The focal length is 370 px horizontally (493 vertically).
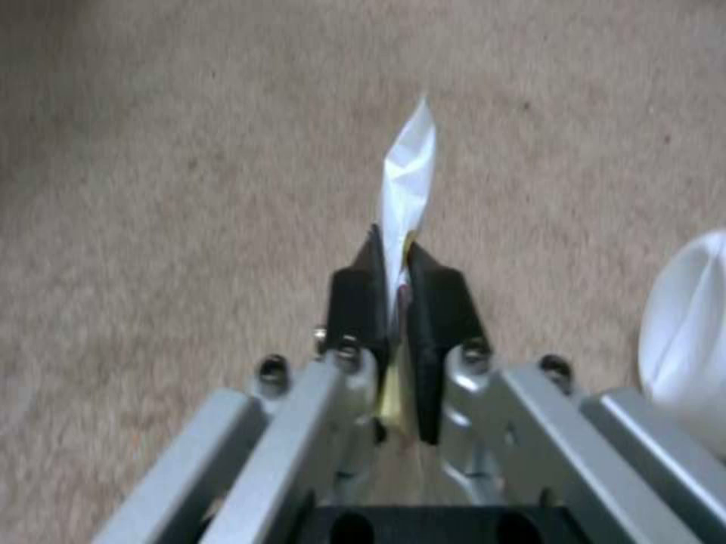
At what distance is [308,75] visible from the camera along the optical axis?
240 millimetres

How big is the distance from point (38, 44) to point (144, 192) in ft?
0.522

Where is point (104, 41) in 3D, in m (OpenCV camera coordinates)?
(-0.184, -0.126, 0.259)

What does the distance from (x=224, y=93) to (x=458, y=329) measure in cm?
20.1

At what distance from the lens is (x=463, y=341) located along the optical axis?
9.2cm

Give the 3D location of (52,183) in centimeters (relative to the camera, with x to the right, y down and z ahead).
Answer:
(-16.6, -3.8, 19.5)

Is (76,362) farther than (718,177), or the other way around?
(718,177)

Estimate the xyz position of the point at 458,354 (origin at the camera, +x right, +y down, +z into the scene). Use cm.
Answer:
(2.4, 1.5, 9.0)

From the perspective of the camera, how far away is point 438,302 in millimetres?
104

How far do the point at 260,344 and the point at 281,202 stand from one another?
61mm

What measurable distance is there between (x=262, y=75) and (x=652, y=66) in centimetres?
26.2

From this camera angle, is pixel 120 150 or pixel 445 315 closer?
pixel 445 315

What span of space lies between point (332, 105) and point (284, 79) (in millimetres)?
38

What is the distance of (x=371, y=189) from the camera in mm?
193

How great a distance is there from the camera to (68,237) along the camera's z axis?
17.7 cm

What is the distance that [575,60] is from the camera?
0.247m

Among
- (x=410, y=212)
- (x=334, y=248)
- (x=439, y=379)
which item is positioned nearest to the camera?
(x=439, y=379)

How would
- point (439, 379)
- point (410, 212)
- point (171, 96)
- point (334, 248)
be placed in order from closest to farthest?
point (439, 379) < point (410, 212) < point (334, 248) < point (171, 96)

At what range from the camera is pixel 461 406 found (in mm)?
87

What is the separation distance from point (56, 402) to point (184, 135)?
123 millimetres

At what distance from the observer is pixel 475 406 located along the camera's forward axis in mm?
84

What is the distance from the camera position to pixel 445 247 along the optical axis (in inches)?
6.94

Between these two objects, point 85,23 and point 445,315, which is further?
point 85,23
